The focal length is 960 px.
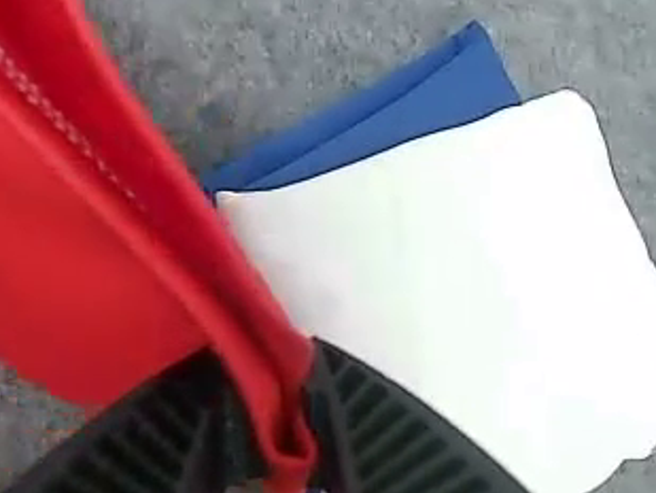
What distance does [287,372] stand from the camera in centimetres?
13.1

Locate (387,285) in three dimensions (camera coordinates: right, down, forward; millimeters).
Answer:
(17, 11, 270)

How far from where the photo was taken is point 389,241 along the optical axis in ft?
0.895

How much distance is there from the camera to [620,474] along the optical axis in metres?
0.358

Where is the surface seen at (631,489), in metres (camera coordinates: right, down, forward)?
(0.110, 0.088, 0.359)

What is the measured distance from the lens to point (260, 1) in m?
0.282

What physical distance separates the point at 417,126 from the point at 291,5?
53 millimetres

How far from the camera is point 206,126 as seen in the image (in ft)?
0.887

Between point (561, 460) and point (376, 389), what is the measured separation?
0.623 feet

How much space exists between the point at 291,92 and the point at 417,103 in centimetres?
4.0

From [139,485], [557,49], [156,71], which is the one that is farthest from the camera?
[557,49]

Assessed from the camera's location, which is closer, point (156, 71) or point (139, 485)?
point (139, 485)

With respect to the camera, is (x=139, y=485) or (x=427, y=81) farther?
(x=427, y=81)

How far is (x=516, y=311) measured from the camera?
293 millimetres

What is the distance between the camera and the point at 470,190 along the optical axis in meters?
0.290

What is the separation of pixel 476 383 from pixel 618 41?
0.162m

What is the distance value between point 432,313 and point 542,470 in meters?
0.059

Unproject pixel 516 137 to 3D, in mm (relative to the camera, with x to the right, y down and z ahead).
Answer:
(59, -34, 302)

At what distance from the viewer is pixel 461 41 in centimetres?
31.9

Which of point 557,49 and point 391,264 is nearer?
point 391,264

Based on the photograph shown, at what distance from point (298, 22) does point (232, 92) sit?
0.033 meters

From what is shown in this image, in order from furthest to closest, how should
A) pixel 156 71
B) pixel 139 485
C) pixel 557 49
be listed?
pixel 557 49 → pixel 156 71 → pixel 139 485

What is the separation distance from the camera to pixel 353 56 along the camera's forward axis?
29.9 centimetres
